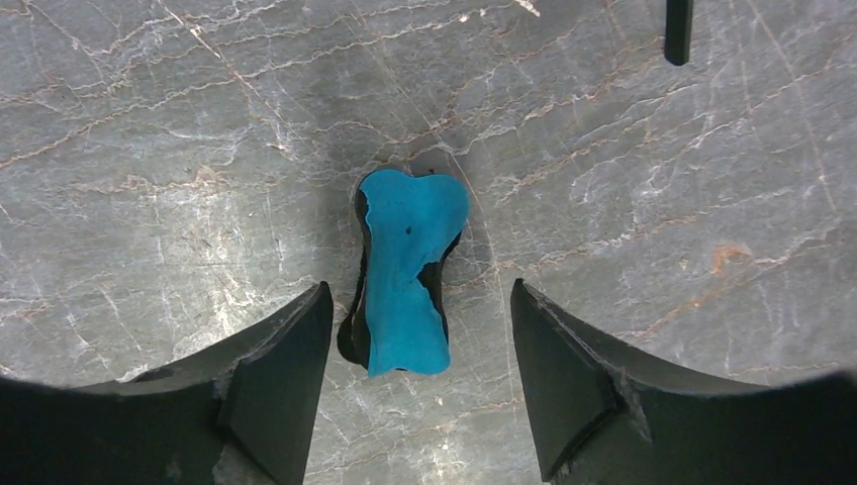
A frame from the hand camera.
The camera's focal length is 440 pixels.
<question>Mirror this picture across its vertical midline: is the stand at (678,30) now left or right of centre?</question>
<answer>left</answer>
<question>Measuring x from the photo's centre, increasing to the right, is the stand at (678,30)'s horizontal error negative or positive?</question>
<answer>positive</answer>
